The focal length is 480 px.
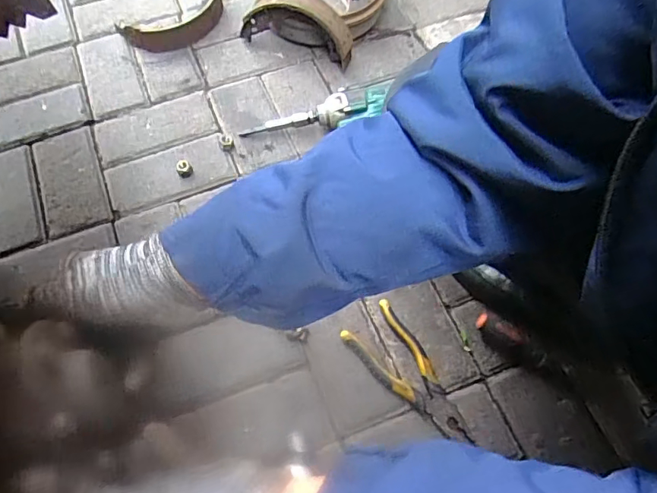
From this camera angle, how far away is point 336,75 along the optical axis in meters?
0.861

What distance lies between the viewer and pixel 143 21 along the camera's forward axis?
925mm

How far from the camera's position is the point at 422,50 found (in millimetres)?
927

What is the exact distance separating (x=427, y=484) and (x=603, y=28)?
0.745 ft

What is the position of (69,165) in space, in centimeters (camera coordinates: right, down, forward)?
(-42.2, -13.2, 75.8)

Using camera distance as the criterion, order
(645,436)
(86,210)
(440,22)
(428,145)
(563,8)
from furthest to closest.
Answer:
1. (440,22)
2. (86,210)
3. (645,436)
4. (428,145)
5. (563,8)

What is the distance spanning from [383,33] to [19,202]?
70.8 centimetres

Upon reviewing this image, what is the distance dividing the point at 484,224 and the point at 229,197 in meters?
0.165

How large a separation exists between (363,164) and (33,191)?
25.72 inches

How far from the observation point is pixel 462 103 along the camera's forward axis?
0.918 ft

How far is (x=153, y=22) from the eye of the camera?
92.6 cm

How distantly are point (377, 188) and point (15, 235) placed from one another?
2.101 ft

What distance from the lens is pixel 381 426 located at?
24.24 inches

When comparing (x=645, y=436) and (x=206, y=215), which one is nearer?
(x=206, y=215)

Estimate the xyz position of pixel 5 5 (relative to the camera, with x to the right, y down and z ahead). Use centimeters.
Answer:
(-36.8, -27.5, 52.3)

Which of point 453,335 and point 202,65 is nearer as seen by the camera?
point 453,335

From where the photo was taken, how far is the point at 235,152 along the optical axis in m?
0.776

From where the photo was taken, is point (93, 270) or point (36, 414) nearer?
point (36, 414)

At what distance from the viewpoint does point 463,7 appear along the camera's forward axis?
38.17 inches

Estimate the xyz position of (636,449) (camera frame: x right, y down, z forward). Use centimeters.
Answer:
(35.7, 23.6, 59.3)

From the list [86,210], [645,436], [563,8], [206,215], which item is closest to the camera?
[563,8]

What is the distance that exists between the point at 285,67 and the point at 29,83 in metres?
0.472

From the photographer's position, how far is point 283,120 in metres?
0.785
